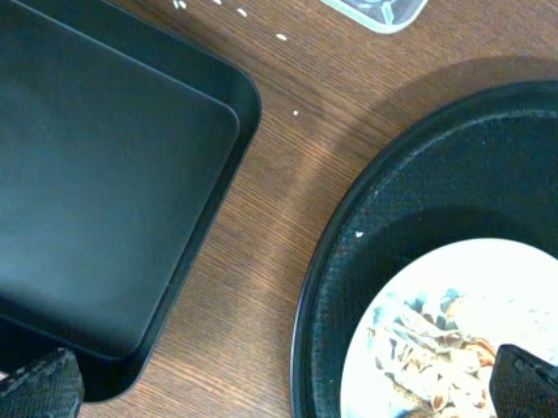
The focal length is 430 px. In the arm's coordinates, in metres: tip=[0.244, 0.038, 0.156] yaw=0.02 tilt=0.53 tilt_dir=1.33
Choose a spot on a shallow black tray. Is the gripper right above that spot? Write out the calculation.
Shallow black tray: pixel (29, 154)
Going straight down, the gripper lands at: (247, 290)
Error right in the image ~ -0.127 m
Error up in the image ~ 0.080 m
Image right, in the arm's axes = (cos(yaw), sin(yaw)) = (cos(0.02), sin(0.02)) = (1.000, 0.020)
Image up, in the arm's axes = (-sin(yaw), cos(yaw)) = (-0.020, 1.000)
Move = error right * image right + error up * image up = -0.127 * (1.000, 0.020) + 0.080 * (-0.020, 1.000) = (-0.129, 0.077) m
New position = tip + move = (0.244, 0.038) + (-0.129, 0.077) = (0.115, 0.115) m
Length of the move = sqrt((-0.129)**2 + 0.077**2) = 0.150 m
Lined up (within 0.02 m)? 0.150 >= 0.02, so no
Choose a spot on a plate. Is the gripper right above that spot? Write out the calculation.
Plate: pixel (550, 298)
Going straight down, the gripper lands at: (247, 290)
Error right in the image ~ 0.201 m
Error up in the image ~ -0.006 m
Image right, in the arm's axes = (cos(yaw), sin(yaw)) = (cos(0.02), sin(0.02)) = (1.000, 0.020)
Image up, in the arm's axes = (-sin(yaw), cos(yaw)) = (-0.020, 1.000)
Move = error right * image right + error up * image up = 0.201 * (1.000, 0.020) + (-0.006) * (-0.020, 1.000) = (0.201, -0.002) m
New position = tip + move = (0.244, 0.038) + (0.201, -0.002) = (0.445, 0.036) m
Length of the move = sqrt(0.201**2 + (-0.002)**2) = 0.201 m
Lined up (within 0.02 m)? 0.201 >= 0.02, so no
